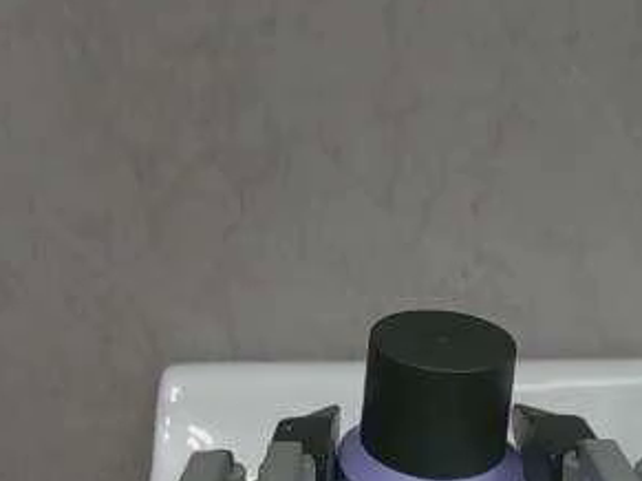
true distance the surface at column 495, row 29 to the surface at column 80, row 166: 192 millimetres
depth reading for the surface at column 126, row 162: 388 millimetres
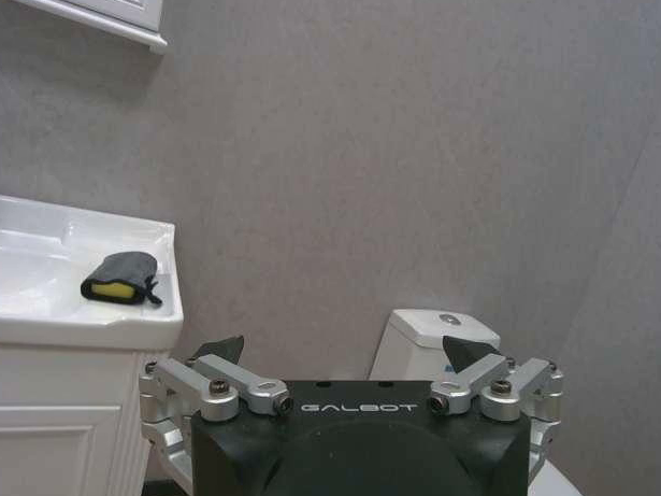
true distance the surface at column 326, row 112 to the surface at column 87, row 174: 580 millimetres
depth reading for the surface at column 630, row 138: 1522 millimetres
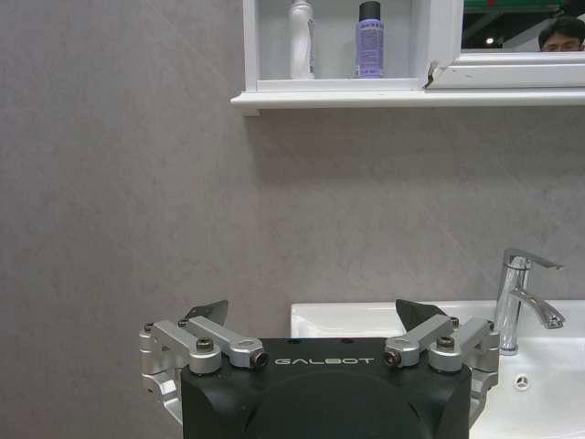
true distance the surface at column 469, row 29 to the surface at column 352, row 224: 377 millimetres
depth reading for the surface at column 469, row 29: 573 millimetres
